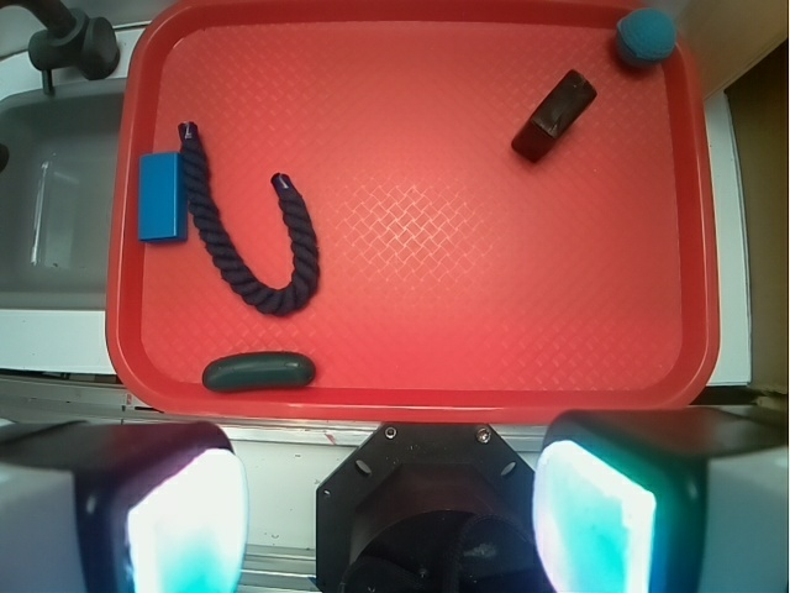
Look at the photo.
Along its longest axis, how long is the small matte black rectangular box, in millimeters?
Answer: ~58 mm
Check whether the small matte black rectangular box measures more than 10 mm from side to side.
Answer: yes
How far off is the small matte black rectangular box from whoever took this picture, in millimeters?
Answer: ~244 mm
